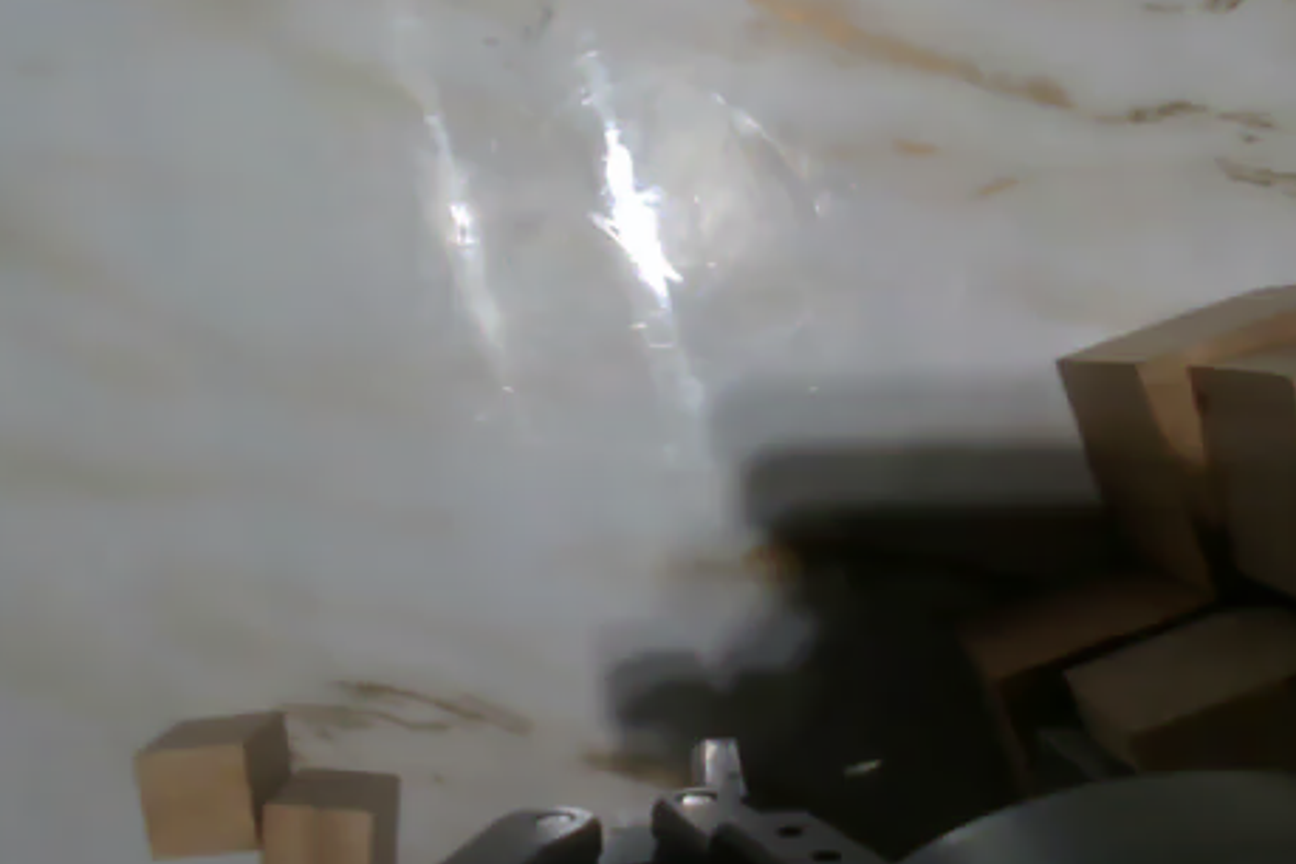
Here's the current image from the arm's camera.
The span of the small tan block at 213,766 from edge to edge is 1.4 inches.
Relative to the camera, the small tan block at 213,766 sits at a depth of 12.8 inches.
